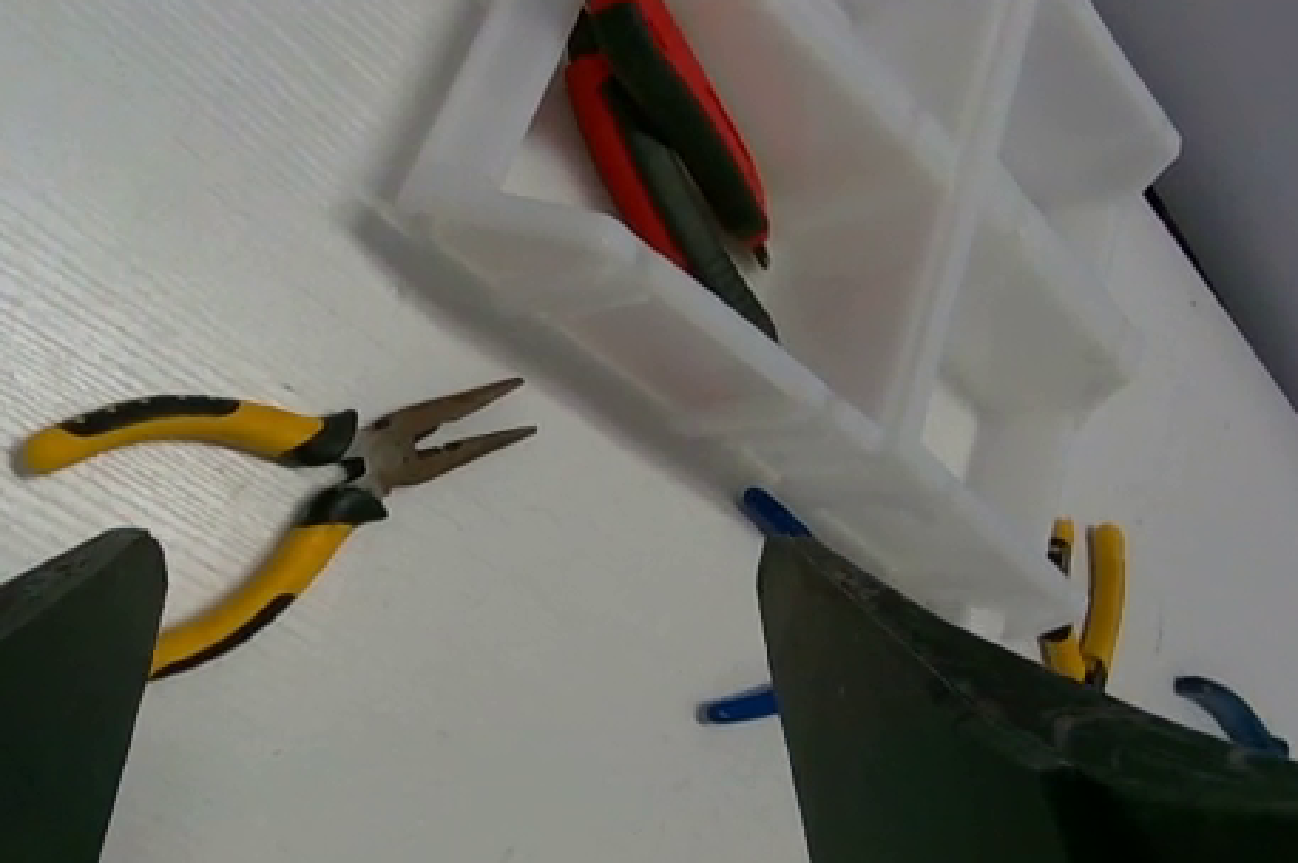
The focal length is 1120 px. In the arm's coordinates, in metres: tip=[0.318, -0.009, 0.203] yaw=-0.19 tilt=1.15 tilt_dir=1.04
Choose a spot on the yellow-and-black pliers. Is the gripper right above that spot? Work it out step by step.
Yellow-and-black pliers: at (382, 458)
Going straight down, the gripper lands at: (63, 578)
Error right in the picture: about 0.091 m
Error up in the picture: about 0.038 m
Picture right, in the arm's axes = (cos(yaw), sin(yaw)) = (cos(-0.19), sin(-0.19)) = (0.982, -0.189)
Picture up, in the arm's axes = (-sin(yaw), cos(yaw)) = (0.189, 0.982)
Move = error right * picture right + error up * picture up = 0.091 * (0.982, -0.189) + 0.038 * (0.189, 0.982) = (0.097, 0.020) m
Goal = tip + move = (0.318, -0.009) + (0.097, 0.020) = (0.415, 0.011) m
Distance to move = sqrt(0.097^2 + 0.020^2) = 0.099 m
Lined up (within 0.02 m)? 0.099 >= 0.02, so no
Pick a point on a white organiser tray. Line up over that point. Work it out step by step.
White organiser tray: at (944, 112)
Going straight down, the gripper lands at: (63, 578)
Error right in the picture: about 0.293 m
Error up in the picture: about 0.180 m
Picture right, in the arm's axes = (cos(yaw), sin(yaw)) = (cos(-0.19), sin(-0.19)) = (0.982, -0.189)
Picture up, in the arm's axes = (-sin(yaw), cos(yaw)) = (0.189, 0.982)
Move = error right * picture right + error up * picture up = 0.293 * (0.982, -0.189) + 0.180 * (0.189, 0.982) = (0.322, 0.121) m
Goal = tip + move = (0.318, -0.009) + (0.322, 0.121) = (0.640, 0.112) m
Distance to move = sqrt(0.322^2 + 0.121^2) = 0.344 m
Lined up to begin with (within 0.02 m)? 0.344 >= 0.02, so no
